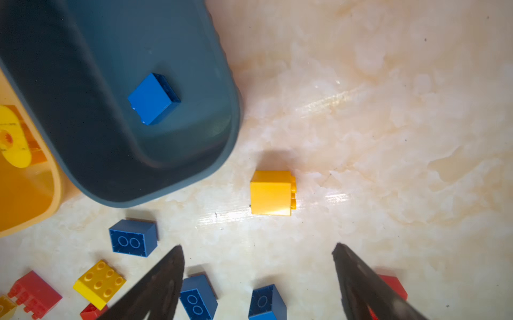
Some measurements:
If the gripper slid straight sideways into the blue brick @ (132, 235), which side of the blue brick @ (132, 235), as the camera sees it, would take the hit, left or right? right
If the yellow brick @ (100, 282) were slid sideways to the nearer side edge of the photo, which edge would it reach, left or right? left
